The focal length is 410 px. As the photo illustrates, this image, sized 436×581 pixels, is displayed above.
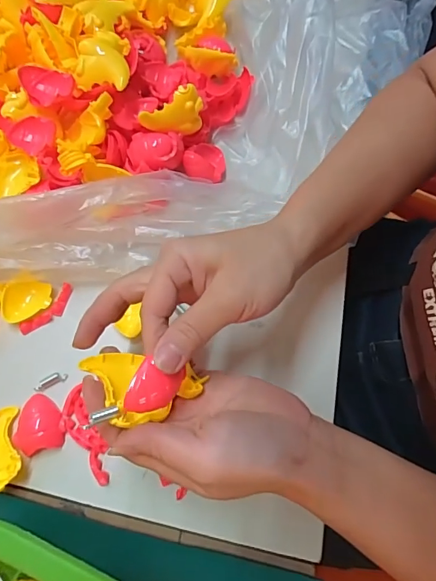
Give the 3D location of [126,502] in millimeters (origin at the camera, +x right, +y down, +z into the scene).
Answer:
(-72, 161, 318)

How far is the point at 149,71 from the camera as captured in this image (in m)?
0.41

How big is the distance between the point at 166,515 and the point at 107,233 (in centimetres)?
22.7

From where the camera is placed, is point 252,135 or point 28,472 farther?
point 252,135

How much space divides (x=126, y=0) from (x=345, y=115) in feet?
0.86

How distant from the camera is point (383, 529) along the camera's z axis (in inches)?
9.46

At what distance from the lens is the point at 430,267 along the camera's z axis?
0.31 metres

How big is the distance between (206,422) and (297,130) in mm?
295

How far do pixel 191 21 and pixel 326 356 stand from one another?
1.301ft

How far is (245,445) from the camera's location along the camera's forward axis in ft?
0.73

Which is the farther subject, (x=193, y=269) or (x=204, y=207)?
(x=204, y=207)

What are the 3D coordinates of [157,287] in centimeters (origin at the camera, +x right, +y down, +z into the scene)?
(-3.6, -0.3, 23.5)

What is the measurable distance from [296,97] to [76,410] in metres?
0.35

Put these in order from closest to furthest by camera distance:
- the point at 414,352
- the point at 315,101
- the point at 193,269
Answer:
the point at 193,269, the point at 414,352, the point at 315,101

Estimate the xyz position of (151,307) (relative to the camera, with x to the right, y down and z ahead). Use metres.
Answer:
(-0.039, 0.009, 0.234)

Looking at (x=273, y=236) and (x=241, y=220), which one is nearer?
(x=273, y=236)

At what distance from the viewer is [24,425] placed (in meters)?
0.33

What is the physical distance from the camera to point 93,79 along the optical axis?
0.35 meters

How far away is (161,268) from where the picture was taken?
0.24 m

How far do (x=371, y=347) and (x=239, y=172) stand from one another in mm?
214

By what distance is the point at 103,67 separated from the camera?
35.6 centimetres

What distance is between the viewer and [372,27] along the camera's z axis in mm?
455

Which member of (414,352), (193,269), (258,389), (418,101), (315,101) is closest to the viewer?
(193,269)
